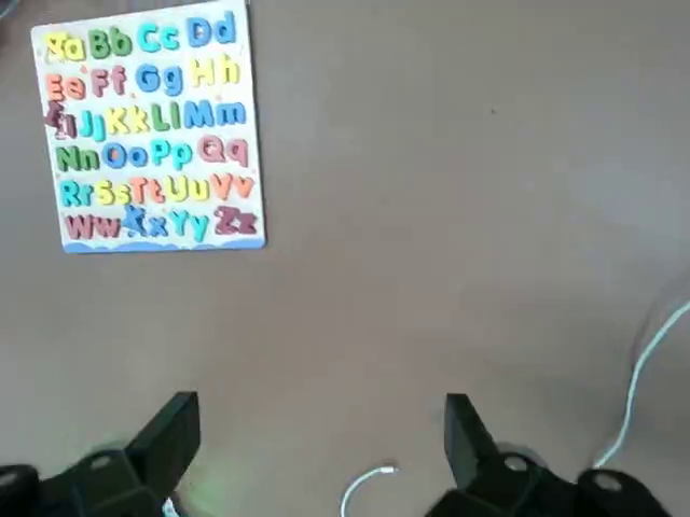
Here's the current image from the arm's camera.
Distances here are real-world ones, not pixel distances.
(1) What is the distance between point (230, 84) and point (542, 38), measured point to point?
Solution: approximately 14.5 in
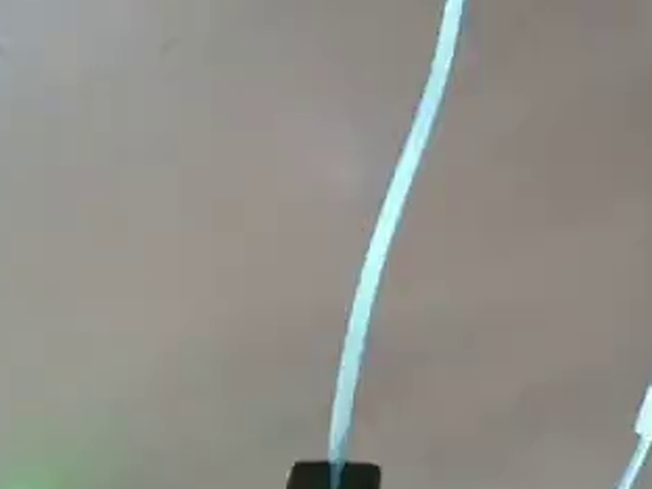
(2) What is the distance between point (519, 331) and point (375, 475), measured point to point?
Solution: approximately 11.7 in
